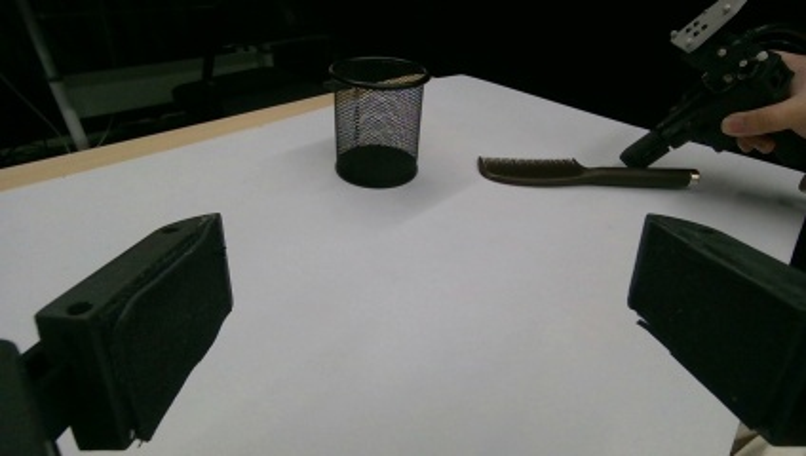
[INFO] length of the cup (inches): 5
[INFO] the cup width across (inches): 3
